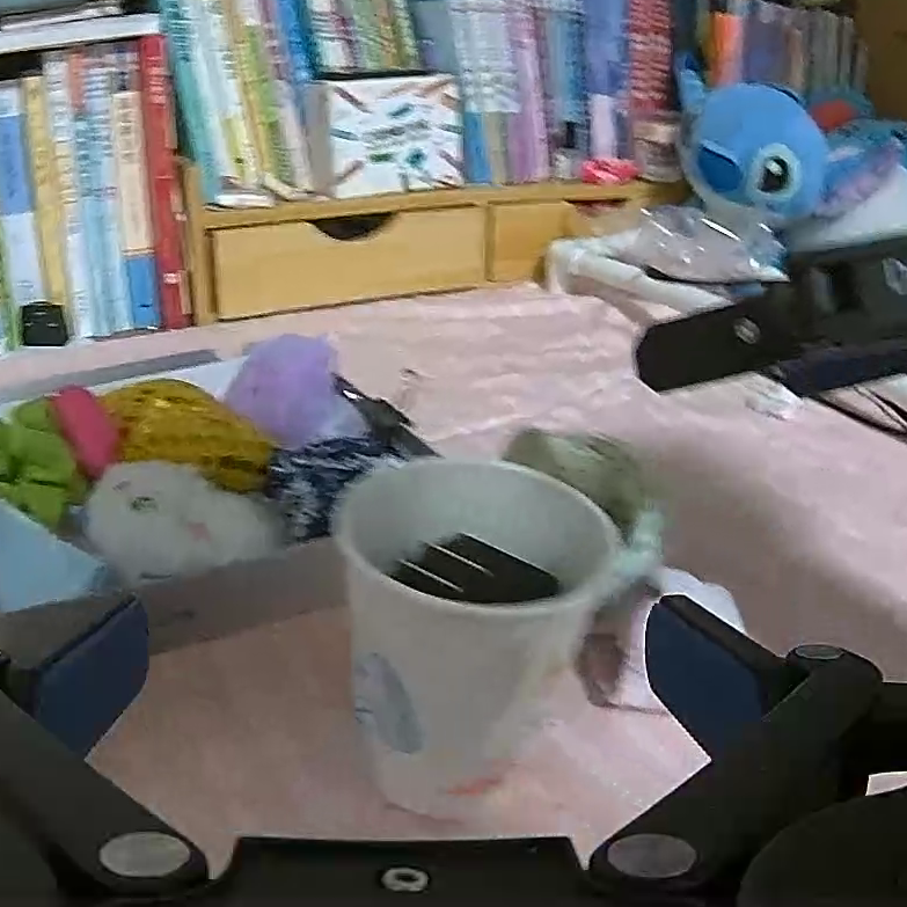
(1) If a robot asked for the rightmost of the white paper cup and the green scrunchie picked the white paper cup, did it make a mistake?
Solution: no
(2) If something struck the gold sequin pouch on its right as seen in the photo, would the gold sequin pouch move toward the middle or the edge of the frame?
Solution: the edge
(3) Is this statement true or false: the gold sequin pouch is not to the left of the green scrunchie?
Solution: true
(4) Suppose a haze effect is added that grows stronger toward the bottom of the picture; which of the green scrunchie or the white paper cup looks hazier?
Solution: the white paper cup
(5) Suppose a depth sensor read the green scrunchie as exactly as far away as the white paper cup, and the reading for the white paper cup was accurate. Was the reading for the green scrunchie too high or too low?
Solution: too low
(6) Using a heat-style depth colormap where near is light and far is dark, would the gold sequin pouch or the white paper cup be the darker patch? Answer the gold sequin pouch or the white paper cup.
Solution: the gold sequin pouch
